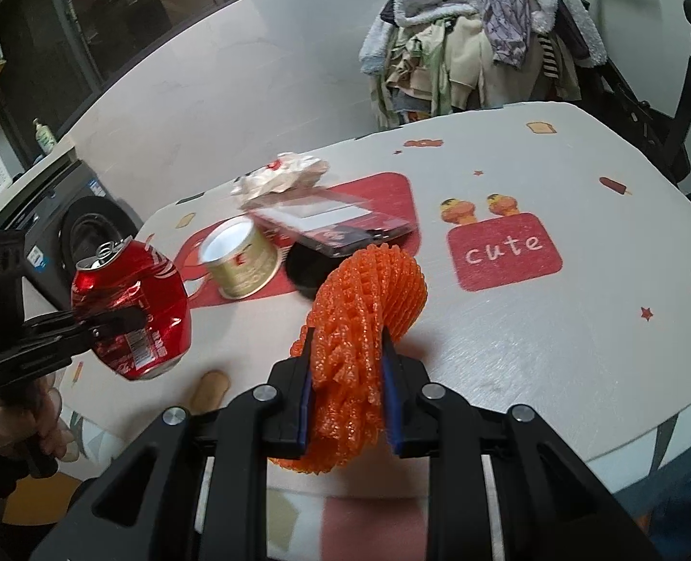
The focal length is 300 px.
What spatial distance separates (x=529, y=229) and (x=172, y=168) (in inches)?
51.42

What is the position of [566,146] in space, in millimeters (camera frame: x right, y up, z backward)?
(293, 172, -280)

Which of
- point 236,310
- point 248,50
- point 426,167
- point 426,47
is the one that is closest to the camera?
point 236,310

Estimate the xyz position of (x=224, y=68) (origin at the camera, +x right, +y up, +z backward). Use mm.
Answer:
(-458, 784, -832)

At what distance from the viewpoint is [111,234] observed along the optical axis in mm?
1010

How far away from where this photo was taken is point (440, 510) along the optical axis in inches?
1.70

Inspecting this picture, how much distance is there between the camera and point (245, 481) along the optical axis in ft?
0.16

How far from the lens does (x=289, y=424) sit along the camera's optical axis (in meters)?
0.07

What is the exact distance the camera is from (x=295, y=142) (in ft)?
3.61

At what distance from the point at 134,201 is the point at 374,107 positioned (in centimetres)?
115.4

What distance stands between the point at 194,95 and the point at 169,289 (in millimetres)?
1091

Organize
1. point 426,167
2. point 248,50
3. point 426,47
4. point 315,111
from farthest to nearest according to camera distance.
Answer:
point 315,111
point 248,50
point 426,47
point 426,167

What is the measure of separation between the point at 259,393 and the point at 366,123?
3.967 feet

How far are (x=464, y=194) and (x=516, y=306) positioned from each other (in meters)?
0.15

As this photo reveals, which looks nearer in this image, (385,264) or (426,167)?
(385,264)

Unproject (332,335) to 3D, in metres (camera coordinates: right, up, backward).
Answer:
(-0.005, -0.020, -0.108)

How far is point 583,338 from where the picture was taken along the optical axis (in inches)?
6.00

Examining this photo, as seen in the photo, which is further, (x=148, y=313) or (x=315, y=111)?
(x=315, y=111)

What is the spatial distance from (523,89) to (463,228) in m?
0.58

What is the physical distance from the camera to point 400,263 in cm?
14.1

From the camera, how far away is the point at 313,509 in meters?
0.15

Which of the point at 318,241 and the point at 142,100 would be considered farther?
the point at 142,100

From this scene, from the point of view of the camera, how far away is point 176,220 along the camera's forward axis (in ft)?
1.79
